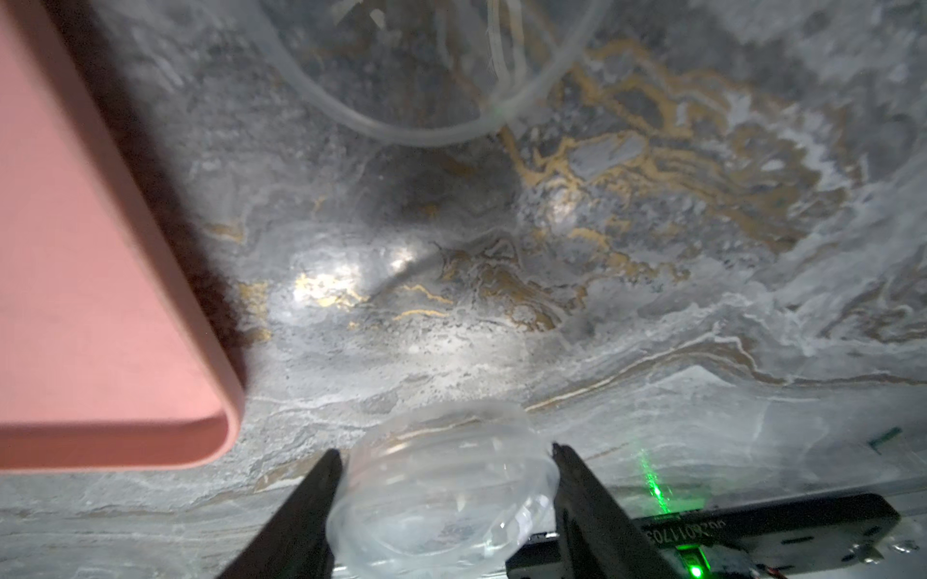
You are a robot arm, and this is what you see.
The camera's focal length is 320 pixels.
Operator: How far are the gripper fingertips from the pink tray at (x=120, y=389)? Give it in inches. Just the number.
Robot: 4.6
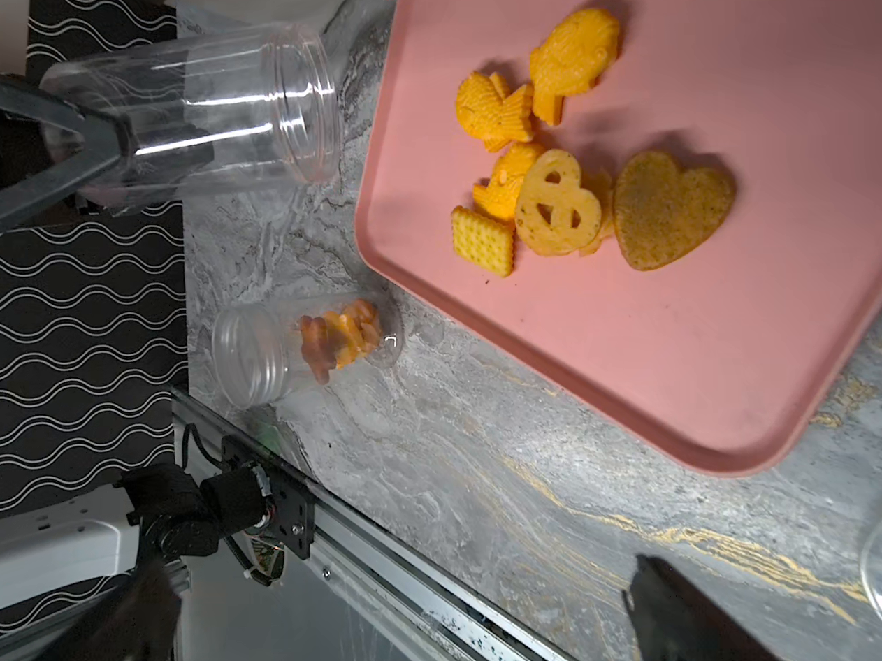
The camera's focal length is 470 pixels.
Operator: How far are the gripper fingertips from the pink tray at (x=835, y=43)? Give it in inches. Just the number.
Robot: 9.6
